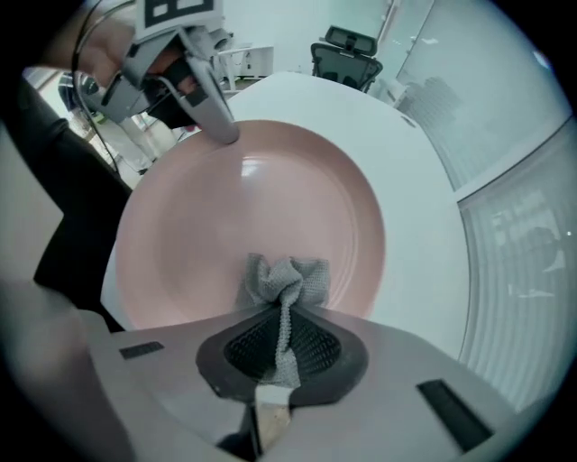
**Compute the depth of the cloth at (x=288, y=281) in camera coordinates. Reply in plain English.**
The camera is separated from the cloth at (x=288, y=281) by 4.3 inches.

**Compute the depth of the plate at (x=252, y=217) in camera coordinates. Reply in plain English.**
The camera is separated from the plate at (x=252, y=217) by 5.1 inches.

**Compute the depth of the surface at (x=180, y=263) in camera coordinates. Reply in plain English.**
The camera is separated from the surface at (x=180, y=263) by 4.5 inches.

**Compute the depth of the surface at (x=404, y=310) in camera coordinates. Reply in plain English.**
The camera is separated from the surface at (x=404, y=310) by 4.8 inches.

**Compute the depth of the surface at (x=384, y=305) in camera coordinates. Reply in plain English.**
The camera is separated from the surface at (x=384, y=305) by 4.8 inches.

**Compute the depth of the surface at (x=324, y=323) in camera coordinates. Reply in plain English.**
The camera is separated from the surface at (x=324, y=323) by 2.8 inches.

